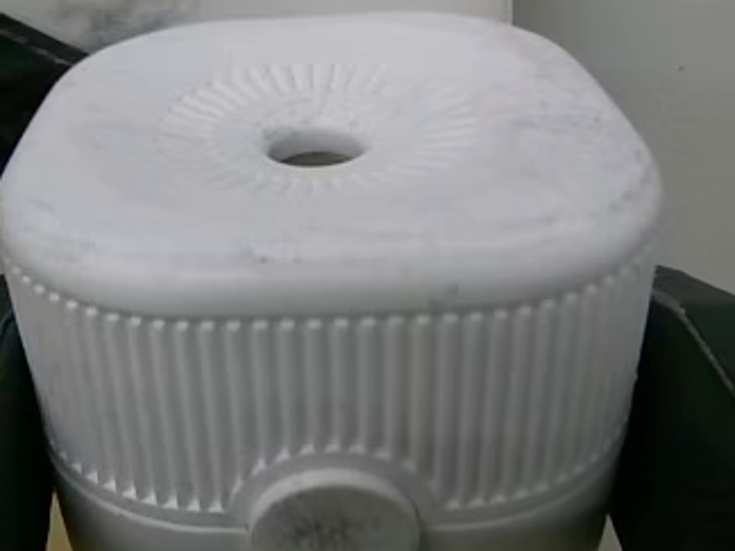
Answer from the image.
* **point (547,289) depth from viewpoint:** 66 mm
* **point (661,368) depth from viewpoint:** 83 mm
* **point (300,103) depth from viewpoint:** 88 mm
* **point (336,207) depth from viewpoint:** 67 mm
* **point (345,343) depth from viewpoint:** 63 mm
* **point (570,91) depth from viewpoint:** 87 mm
